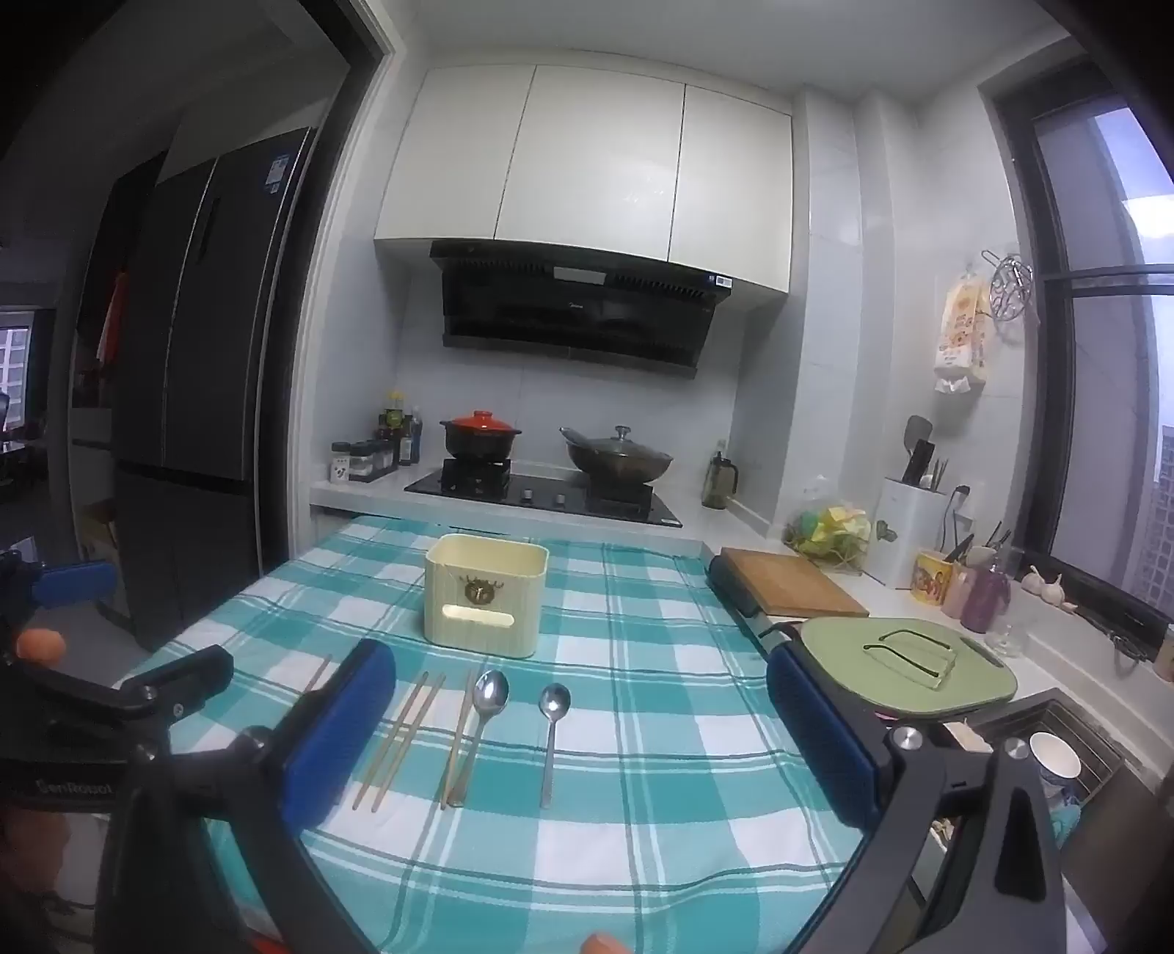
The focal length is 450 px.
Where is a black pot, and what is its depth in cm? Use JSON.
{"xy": [483, 445], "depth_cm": 127.0}
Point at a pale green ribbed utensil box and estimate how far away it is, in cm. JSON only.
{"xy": [483, 588], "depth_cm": 55.4}
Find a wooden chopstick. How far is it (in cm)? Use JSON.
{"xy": [422, 680], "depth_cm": 49.2}
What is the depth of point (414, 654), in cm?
54.3
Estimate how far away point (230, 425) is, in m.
0.937
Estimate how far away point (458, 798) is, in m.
0.330
